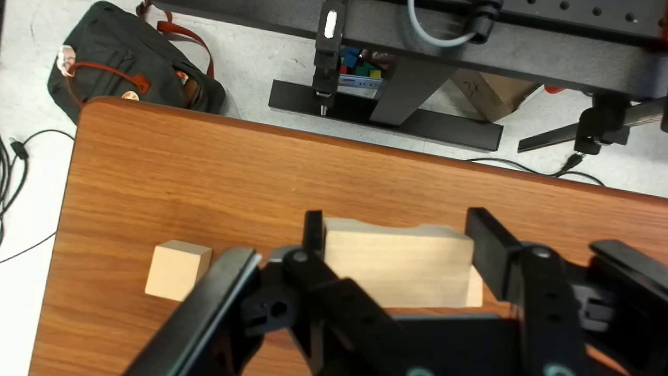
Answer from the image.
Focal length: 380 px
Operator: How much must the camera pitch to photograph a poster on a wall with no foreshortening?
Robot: around 90°
